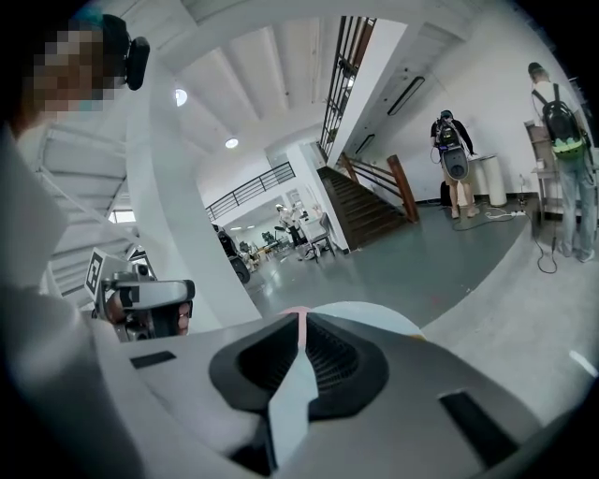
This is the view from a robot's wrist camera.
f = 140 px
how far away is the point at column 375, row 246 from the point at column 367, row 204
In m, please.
1.40
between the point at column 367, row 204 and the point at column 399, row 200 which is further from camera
point at column 399, row 200
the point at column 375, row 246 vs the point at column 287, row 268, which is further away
point at column 287, row 268
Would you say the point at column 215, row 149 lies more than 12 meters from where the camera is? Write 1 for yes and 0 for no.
0
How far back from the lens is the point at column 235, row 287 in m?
0.62
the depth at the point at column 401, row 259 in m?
1.43
